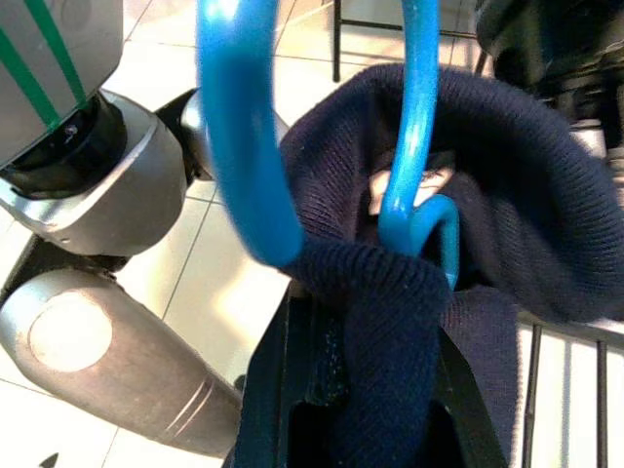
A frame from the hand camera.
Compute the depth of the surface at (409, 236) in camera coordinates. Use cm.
7
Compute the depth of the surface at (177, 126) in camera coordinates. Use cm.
32
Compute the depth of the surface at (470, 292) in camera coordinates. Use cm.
10
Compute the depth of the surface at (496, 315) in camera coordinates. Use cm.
10
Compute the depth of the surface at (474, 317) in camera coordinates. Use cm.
10
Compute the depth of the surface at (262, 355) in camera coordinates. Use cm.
7
